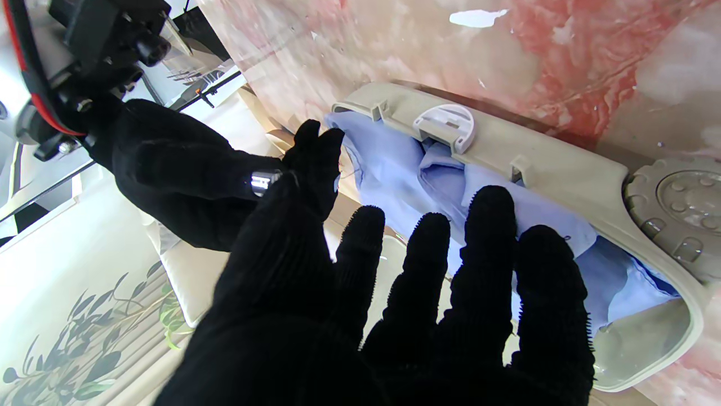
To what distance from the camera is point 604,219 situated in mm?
129

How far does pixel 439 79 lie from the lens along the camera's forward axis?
0.24 m

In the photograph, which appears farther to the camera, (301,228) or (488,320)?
(488,320)

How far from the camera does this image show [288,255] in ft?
0.22

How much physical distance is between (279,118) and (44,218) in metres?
0.69

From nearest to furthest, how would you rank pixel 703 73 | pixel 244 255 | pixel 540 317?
pixel 244 255, pixel 540 317, pixel 703 73

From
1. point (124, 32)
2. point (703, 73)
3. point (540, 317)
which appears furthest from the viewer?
point (124, 32)

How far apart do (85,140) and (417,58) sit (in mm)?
228

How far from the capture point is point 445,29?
0.667 feet

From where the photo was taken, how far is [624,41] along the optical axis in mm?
135

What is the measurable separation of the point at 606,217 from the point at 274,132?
76.1cm

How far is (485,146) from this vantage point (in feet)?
0.54

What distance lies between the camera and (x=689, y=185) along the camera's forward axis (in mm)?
127

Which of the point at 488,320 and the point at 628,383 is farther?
the point at 628,383

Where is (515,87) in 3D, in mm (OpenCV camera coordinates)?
(94, -75, 192)

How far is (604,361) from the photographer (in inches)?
9.13

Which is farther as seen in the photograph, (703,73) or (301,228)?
(703,73)

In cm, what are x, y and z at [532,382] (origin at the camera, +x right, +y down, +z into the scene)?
(4.5, 4.7, 8.2)

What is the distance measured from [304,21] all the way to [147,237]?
22.24 inches

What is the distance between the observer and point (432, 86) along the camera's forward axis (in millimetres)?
248

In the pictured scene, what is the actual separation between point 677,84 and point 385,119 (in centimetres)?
14.2

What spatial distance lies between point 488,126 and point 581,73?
51 mm

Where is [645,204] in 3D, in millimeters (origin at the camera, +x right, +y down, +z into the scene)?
(118, -2, 128)
